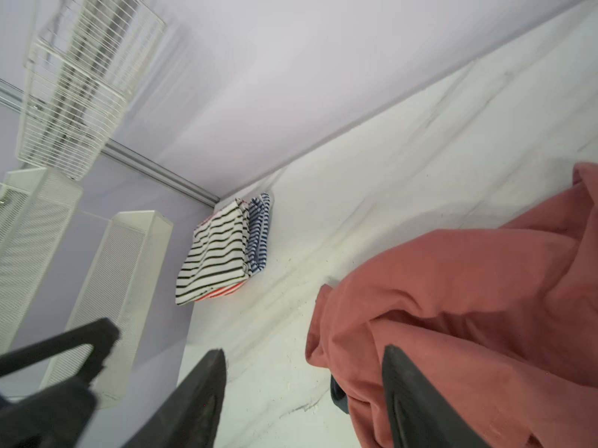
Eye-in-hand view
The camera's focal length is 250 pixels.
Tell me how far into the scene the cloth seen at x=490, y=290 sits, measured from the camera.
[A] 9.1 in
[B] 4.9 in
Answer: [A]
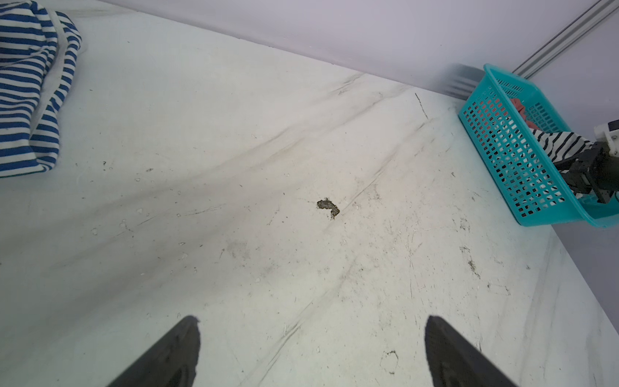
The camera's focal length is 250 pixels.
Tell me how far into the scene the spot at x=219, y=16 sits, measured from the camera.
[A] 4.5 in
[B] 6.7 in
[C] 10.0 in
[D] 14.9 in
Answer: [D]
